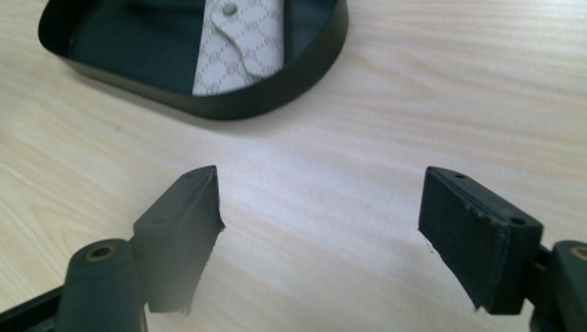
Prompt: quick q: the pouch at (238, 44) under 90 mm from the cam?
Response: No

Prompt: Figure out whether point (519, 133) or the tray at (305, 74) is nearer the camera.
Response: point (519, 133)

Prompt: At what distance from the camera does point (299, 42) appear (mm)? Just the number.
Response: 209

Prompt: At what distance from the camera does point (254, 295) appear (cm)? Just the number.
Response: 15.2

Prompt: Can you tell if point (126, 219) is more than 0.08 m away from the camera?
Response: Yes

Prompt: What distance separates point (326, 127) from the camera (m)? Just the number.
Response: 0.180

